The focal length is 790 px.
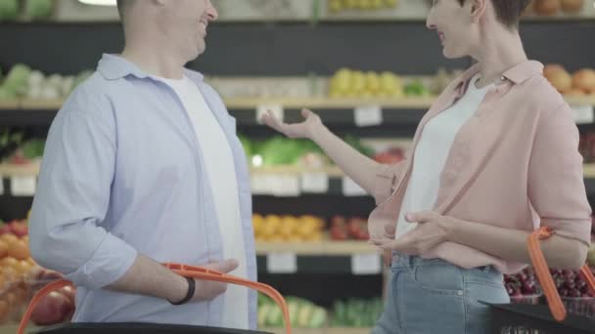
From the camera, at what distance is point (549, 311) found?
1401mm

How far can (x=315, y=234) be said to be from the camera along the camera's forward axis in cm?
458

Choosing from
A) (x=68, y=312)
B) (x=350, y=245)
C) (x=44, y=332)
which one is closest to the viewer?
(x=44, y=332)

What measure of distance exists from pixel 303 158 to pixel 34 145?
169 cm

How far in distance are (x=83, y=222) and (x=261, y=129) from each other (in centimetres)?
372

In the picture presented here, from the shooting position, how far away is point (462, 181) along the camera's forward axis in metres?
1.67

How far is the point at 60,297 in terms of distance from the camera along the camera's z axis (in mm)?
2363

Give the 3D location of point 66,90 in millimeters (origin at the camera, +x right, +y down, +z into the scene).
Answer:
(-1410, -468, 4793)

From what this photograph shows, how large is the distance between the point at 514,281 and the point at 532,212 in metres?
0.38

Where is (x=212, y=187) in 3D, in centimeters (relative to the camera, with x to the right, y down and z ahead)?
(-18, 4, 170)

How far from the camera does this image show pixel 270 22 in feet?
16.5

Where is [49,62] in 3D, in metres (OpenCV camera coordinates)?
(-1.63, -0.69, 5.17)

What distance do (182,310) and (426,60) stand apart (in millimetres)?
3774

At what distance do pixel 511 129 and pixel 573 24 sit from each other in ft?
12.3

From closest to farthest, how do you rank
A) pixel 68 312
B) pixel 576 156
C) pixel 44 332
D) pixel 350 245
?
pixel 44 332 < pixel 576 156 < pixel 68 312 < pixel 350 245

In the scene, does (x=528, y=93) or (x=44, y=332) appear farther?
(x=528, y=93)

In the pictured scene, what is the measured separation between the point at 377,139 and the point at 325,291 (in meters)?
1.04

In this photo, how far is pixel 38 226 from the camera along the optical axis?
57.6 inches

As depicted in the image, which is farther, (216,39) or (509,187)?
(216,39)

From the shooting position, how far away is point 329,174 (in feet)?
14.4

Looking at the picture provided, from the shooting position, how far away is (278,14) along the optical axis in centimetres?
501

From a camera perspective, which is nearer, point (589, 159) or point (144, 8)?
point (144, 8)

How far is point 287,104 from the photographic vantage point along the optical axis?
4512mm
